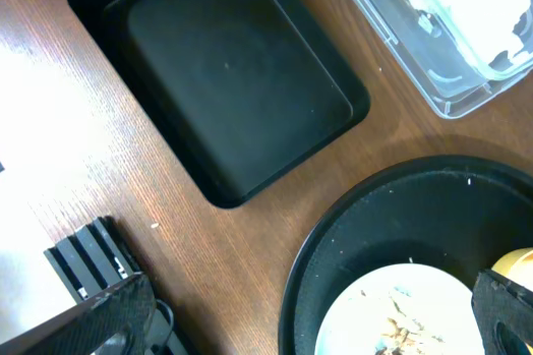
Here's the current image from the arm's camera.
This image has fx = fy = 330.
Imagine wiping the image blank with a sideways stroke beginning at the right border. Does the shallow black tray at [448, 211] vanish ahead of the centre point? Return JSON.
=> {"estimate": "yes"}
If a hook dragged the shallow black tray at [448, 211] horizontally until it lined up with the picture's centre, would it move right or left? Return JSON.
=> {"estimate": "left"}
